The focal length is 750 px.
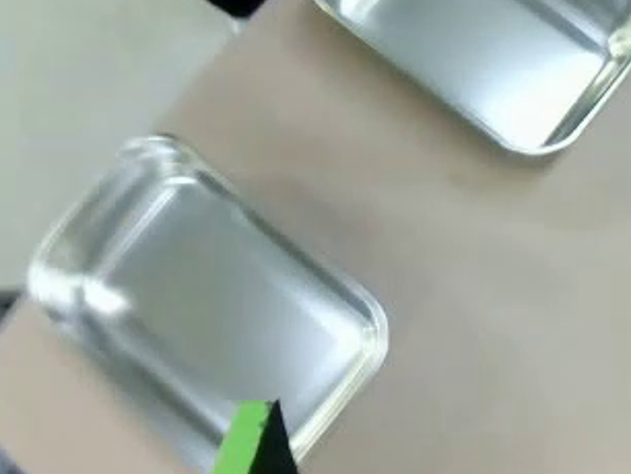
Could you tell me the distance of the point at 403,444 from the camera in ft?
1.372

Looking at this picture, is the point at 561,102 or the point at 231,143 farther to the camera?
the point at 231,143

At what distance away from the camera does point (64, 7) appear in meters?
1.545

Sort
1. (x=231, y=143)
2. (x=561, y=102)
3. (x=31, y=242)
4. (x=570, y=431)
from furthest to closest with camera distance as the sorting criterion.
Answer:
(x=31, y=242), (x=231, y=143), (x=561, y=102), (x=570, y=431)

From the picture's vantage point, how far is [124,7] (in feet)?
4.979

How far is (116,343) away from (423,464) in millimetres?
195

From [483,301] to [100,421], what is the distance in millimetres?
246

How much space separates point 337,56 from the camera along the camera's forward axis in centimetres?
46.2

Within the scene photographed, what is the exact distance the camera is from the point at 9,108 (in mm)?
1527

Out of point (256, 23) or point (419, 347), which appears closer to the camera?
point (419, 347)

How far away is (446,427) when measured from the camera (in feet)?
1.364

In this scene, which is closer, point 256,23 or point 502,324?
point 502,324

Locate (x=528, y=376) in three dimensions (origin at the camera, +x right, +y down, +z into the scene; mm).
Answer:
(121, 81, 413)

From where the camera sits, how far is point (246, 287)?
44.3 cm

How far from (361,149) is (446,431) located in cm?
17.5

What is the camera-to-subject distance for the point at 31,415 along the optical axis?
0.455 meters

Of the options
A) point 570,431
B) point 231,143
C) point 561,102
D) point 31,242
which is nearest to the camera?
point 570,431

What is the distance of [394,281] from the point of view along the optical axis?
0.435 m

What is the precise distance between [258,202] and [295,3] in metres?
0.133

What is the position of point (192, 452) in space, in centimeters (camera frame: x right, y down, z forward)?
(-6.8, 11.4, 38.7)

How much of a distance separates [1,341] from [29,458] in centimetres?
7.8

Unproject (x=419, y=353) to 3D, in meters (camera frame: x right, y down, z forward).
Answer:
(0.059, 0.067, 0.425)

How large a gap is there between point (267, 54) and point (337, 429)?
235 mm
